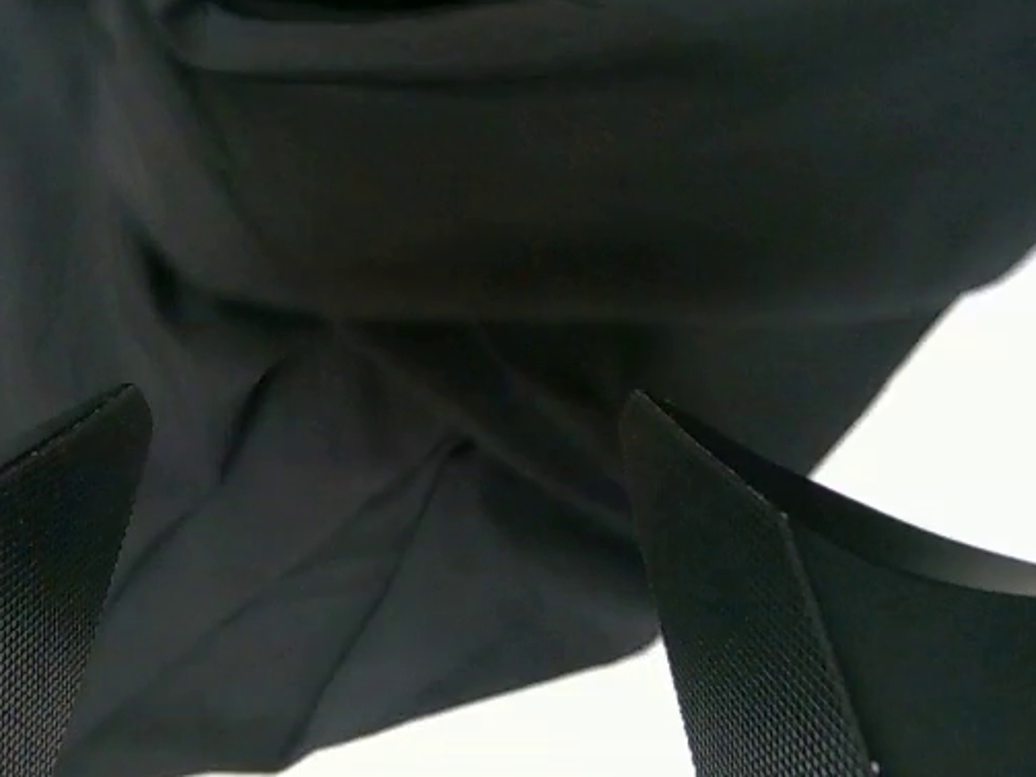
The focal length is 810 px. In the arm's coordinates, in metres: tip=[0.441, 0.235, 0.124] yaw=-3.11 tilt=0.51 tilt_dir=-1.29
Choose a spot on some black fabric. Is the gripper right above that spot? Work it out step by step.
Black fabric: at (390, 134)
Spot straight below the gripper: (438, 247)
Error right in the picture ≈ -0.015 m
Error up in the picture ≈ 0.031 m
Picture right, in the arm's axes = (cos(yaw), sin(yaw)) = (cos(-3.11), sin(-3.11)) = (-1.000, -0.032)
Picture up, in the arm's axes = (-sin(yaw), cos(yaw)) = (0.032, -1.000)
Move = error right · picture right + error up · picture up = -0.015 · (-1.000, -0.032) + 0.031 · (0.032, -1.000) = (0.016, -0.031) m
New position = tip + move = (0.441, 0.235) + (0.016, -0.031) = (0.457, 0.204) m
Distance to move = √(0.016² + (-0.031)²) = 0.035 m
Lined up (within 0.02 m)? 0.035 ≥ 0.02, so no
